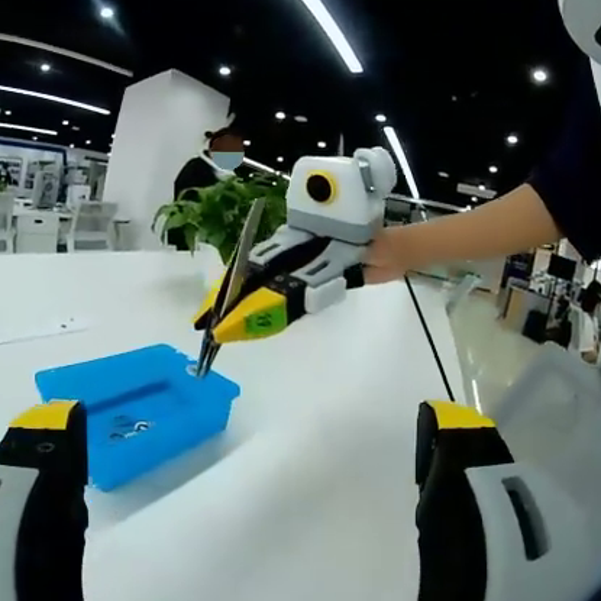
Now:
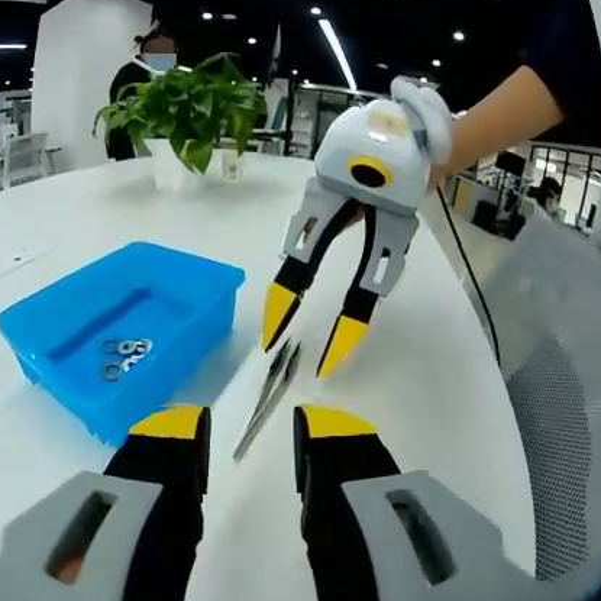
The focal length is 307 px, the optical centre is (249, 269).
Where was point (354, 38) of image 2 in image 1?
[415, 144]
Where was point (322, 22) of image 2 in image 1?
[386, 129]
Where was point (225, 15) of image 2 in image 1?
[297, 116]
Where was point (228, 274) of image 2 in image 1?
[227, 387]
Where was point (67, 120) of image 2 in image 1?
[138, 196]
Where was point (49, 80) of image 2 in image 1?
[128, 155]
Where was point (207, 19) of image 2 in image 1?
[280, 119]
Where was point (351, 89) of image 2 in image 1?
[413, 197]
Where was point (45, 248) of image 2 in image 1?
[90, 323]
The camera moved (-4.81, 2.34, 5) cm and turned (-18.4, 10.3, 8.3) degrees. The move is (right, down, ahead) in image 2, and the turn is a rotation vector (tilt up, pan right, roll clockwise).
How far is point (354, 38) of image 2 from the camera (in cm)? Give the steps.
Match in image 1: (415, 144)
Lens distortion: too large to triangulate
Estimated depth ≈ 350.9 cm
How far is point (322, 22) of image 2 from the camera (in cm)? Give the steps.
Match in image 1: (386, 129)
Lens distortion: too large to triangulate
Estimated depth ≈ 303.0 cm
